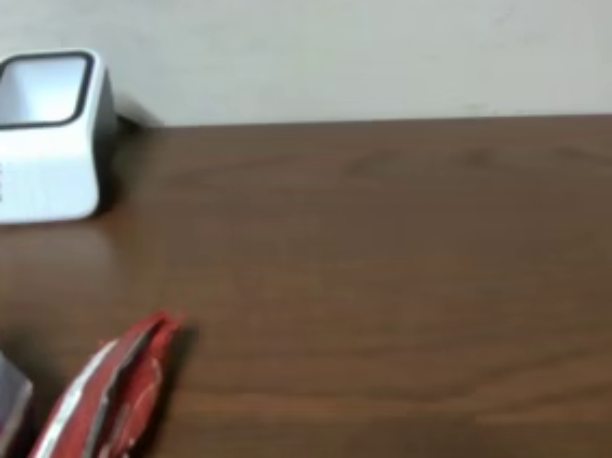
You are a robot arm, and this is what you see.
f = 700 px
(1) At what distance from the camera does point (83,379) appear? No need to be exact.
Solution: 0.31 meters.
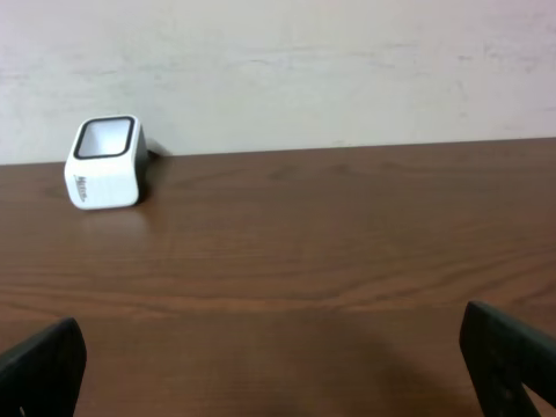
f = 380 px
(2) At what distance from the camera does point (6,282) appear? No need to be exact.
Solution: 0.36 meters.
